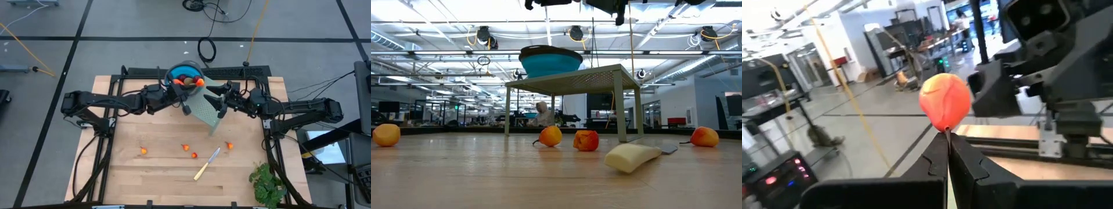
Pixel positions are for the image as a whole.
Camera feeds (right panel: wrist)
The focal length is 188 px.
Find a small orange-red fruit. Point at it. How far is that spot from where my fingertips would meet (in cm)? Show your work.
Where the fingertips would meet: at (946, 138), depth ≈ 11.0 cm
Small orange-red fruit: at (944, 102), depth ≈ 10.4 cm
Forward = object depth - fingertip depth = 10.4 - 11.0 = -0.6 cm
Right of the fingertips ≈ -0.1 cm
Down from the fingertips ≈ -2.2 cm
Distance = √(forward² + right² + down²) = √((-0.6)² + (-0.1)² + (-2.2)²) = 2.3 cm
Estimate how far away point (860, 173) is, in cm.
218.6
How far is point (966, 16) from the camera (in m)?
5.218
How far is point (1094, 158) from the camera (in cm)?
46.3
